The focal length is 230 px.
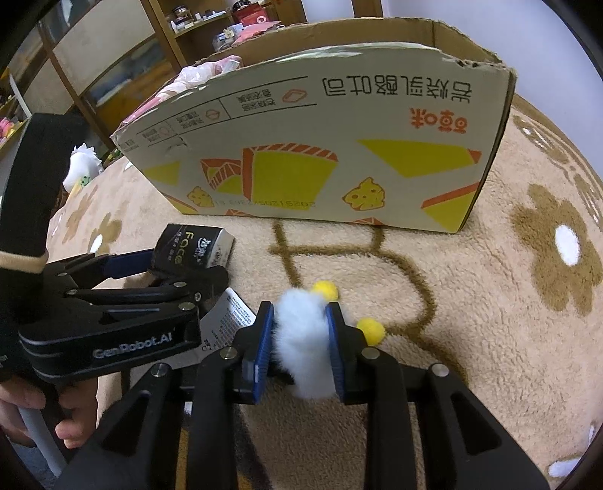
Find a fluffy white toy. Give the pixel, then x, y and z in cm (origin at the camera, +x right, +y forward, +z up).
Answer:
(302,332), at (0.0, 10.6, -3.9)

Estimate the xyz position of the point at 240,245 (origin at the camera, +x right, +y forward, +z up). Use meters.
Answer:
(-0.045, 0.169, 0.003)

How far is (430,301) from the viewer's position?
11.7cm

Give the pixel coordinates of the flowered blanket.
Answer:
[528, 302]

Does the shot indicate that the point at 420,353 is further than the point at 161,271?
No

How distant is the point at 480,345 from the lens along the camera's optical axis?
3.76 inches

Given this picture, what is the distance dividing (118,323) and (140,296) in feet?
0.083

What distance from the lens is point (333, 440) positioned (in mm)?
94

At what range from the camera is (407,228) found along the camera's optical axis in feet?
0.466

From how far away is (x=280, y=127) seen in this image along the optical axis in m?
0.096

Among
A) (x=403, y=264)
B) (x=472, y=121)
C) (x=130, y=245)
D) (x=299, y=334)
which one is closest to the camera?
(x=472, y=121)

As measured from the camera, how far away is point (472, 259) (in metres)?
0.118

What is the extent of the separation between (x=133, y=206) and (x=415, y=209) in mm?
323

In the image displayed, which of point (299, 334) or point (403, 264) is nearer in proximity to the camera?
point (299, 334)

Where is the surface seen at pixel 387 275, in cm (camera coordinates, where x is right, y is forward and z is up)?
(5.1, 13.1, -1.5)

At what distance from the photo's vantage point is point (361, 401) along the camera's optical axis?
6.5cm

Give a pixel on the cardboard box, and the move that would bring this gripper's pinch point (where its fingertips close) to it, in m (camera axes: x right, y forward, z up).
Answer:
(320, 151), offset (0.008, -0.026, 0.083)

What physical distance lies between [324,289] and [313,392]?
0.058 m

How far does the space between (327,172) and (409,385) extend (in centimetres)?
10.4

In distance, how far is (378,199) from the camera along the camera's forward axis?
124mm
